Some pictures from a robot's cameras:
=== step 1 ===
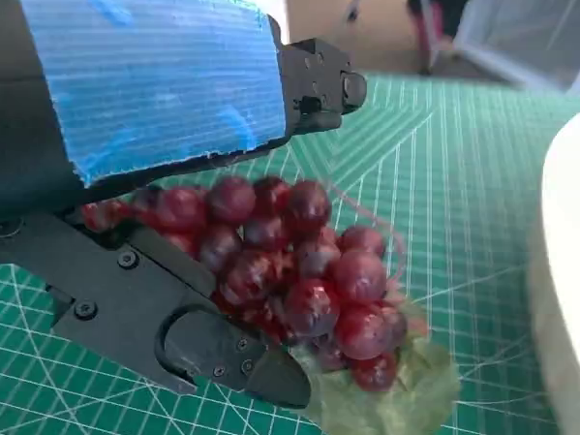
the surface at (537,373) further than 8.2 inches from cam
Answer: no
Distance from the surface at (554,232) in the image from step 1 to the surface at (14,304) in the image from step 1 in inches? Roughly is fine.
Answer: 9
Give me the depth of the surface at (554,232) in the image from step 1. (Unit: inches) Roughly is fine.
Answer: 5
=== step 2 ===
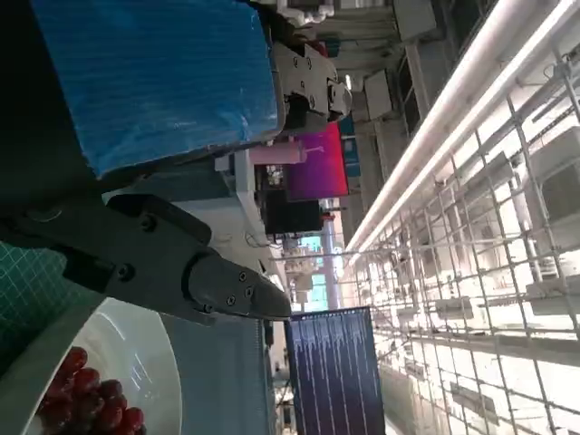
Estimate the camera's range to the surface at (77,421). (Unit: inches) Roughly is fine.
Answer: 10
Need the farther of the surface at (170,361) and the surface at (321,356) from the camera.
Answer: surface at (321,356)
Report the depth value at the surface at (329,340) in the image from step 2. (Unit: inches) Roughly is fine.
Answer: 55
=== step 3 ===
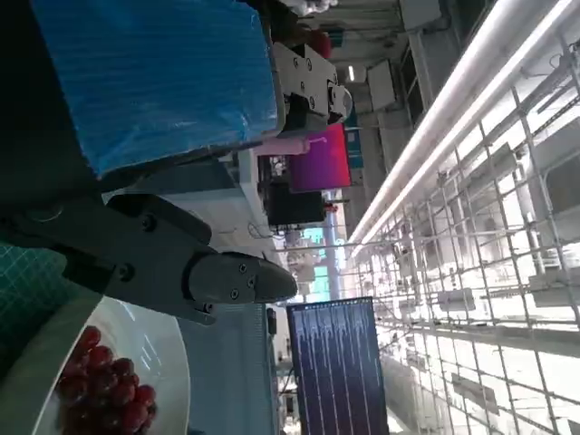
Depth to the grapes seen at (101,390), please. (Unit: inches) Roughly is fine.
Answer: 11
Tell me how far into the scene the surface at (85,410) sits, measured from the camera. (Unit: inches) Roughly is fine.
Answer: 11
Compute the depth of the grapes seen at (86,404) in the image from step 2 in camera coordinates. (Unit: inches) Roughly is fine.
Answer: 10
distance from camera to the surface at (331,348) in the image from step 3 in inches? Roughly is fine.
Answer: 56
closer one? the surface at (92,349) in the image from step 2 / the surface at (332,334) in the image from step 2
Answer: surface at (92,349) in the image from step 2
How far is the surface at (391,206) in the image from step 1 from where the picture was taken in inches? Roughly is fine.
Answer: 8
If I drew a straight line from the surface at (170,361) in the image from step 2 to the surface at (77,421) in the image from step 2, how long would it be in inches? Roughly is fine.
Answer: 6
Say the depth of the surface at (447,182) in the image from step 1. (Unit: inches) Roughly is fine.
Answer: 9
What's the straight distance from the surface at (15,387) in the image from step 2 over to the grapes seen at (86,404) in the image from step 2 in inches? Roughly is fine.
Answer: 3
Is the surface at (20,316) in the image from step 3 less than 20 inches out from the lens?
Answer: yes
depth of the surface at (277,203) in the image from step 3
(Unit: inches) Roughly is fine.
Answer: 85
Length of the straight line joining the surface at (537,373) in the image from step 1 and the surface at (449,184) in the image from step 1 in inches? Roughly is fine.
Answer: 4
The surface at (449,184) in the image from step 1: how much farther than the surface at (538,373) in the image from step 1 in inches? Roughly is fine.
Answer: 3
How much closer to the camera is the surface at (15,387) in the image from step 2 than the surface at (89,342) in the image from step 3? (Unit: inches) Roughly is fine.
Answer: 3
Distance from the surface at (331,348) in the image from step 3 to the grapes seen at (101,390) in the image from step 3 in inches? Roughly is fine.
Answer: 49
